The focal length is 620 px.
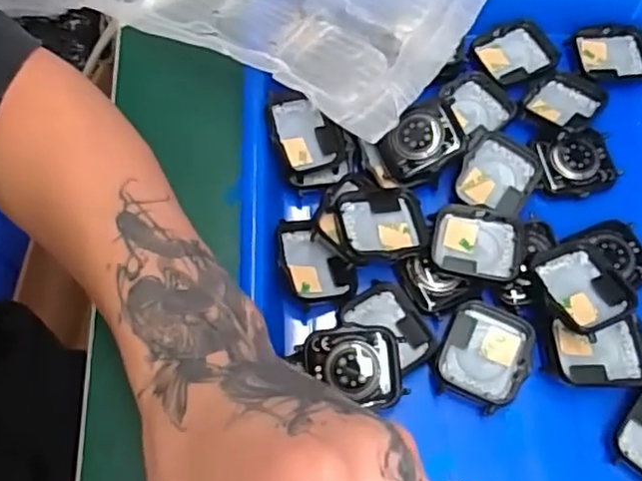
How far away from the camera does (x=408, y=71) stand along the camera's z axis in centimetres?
30.8

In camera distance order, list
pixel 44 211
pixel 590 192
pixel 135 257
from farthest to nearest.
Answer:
pixel 590 192
pixel 44 211
pixel 135 257

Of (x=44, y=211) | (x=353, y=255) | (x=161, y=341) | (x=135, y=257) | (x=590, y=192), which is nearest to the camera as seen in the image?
(x=161, y=341)

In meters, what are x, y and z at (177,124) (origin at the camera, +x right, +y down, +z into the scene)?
(-0.078, -0.063, 0.336)

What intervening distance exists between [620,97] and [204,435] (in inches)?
11.91

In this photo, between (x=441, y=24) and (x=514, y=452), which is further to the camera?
(x=441, y=24)

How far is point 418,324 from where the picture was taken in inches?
12.01

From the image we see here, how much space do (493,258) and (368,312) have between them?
0.215ft

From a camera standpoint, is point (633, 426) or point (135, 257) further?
point (633, 426)

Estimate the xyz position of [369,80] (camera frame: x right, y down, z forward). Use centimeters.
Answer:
(2.4, -8.0, 31.7)

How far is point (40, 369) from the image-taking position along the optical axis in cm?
43.1

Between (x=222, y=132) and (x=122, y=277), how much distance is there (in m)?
0.127

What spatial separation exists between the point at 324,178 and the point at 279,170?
0.98 inches

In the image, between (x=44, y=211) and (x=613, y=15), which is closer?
(x=44, y=211)

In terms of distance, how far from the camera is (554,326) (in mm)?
298

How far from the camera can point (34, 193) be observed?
0.273 m

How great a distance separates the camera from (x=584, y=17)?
365 mm

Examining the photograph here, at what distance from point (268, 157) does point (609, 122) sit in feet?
0.616

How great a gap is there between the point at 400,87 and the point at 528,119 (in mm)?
82

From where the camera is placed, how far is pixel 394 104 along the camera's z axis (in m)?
0.301

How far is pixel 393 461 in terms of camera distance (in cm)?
16.2

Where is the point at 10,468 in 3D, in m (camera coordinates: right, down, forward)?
(-0.179, 0.132, 0.352)

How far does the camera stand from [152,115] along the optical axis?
1.110ft
